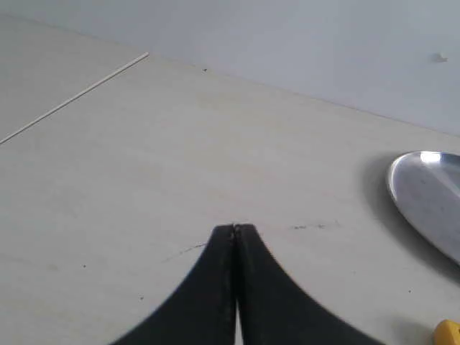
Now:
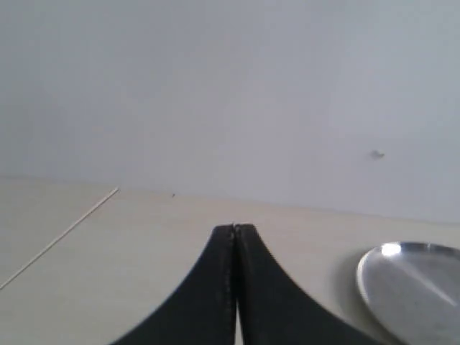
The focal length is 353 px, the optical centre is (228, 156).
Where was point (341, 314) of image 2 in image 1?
[366, 205]
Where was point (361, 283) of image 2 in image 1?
[390, 181]
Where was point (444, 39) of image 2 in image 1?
out of view
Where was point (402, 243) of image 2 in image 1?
[443, 153]
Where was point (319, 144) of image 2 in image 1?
[378, 34]
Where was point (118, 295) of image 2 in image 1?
[150, 153]
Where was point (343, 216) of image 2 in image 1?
[382, 118]
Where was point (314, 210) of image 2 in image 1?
[352, 108]
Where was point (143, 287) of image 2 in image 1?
[173, 150]
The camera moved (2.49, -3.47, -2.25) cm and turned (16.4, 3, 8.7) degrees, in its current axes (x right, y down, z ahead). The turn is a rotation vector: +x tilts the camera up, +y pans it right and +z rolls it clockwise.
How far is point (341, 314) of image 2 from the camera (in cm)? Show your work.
Same point in image 1: (366, 205)
Lens distortion: small
Corrected for the turn = (366, 205) rotated by (-16.4, -3, -8.7) degrees = (369, 291)
Shift in x = 369 - 341 = 28 px
Pixels from centre = 369 - 228 = 141 px
Depth = (focal length * move right - pixels from centre * move ahead) / shift = (353 * 2.49 - 141 * (-2.25)) / 28 = (878.97 - (-317.25)) / 28 = 1196.22 / 28 = 42.7 cm
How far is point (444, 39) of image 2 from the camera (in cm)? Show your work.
Same point in image 1: out of view, so can't triangulate
Depth: about 57.0 cm
